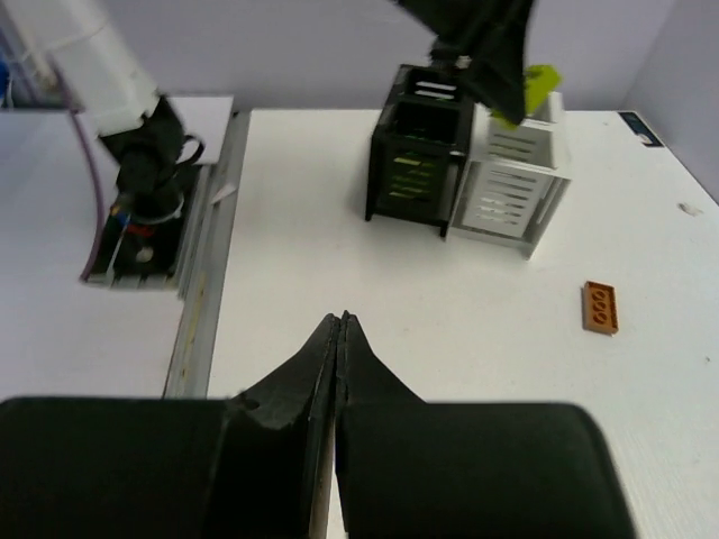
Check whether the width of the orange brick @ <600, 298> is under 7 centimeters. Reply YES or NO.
YES.
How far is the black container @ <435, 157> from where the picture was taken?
Approx. 49.7 centimeters.
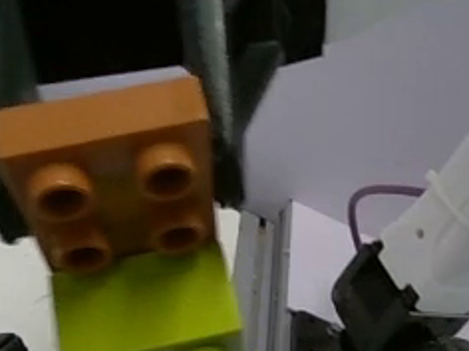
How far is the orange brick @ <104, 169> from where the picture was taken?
Approx. 11.8 centimeters.
